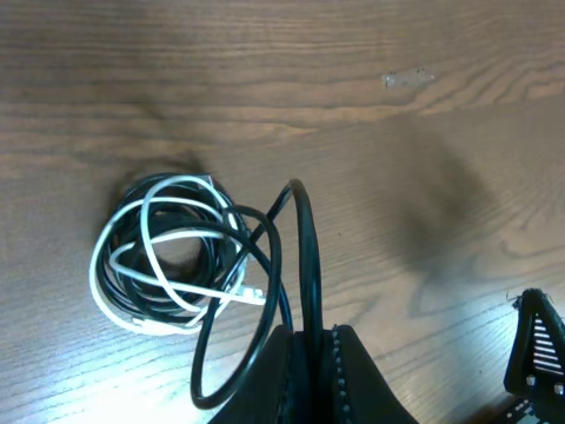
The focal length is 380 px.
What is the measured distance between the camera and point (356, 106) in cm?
39.9

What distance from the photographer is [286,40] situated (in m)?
0.371

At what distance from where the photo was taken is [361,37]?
1.339ft

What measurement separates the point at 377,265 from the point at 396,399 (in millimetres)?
349

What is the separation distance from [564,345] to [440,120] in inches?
11.59

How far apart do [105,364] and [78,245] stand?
3.54 inches

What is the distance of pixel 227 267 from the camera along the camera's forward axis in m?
0.313

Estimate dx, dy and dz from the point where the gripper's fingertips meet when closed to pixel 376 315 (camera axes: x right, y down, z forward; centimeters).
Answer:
(9.1, 7.4, 29.8)

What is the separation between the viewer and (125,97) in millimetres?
309

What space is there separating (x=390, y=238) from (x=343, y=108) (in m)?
0.146

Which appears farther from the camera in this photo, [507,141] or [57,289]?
[507,141]

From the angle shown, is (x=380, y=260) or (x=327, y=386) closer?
(x=327, y=386)

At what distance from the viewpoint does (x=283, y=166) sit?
14.18 inches

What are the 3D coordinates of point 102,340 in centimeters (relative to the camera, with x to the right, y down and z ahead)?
(-13.2, 9.5, 29.2)

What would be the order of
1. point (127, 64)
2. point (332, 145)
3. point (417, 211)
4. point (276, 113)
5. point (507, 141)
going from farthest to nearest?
point (507, 141) > point (417, 211) > point (332, 145) > point (276, 113) > point (127, 64)

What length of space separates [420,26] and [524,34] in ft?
0.703

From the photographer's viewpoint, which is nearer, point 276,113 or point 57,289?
point 57,289

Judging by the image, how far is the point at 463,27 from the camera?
478 millimetres

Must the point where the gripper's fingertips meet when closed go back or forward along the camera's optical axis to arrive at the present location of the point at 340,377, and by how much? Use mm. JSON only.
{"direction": "back", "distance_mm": 27}

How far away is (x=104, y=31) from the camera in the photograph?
30.6 cm

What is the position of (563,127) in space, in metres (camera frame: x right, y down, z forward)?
(0.440, -0.132, 0.560)

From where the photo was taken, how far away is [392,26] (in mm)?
428

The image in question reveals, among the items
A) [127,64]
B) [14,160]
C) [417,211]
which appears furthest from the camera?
[417,211]

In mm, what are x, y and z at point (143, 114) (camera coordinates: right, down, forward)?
(-110, -77, 313)

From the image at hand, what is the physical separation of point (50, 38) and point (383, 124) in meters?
0.306

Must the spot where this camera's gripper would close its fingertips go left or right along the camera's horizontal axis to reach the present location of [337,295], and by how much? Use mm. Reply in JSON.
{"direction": "right", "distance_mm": 48}

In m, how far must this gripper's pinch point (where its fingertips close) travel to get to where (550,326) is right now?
0.230
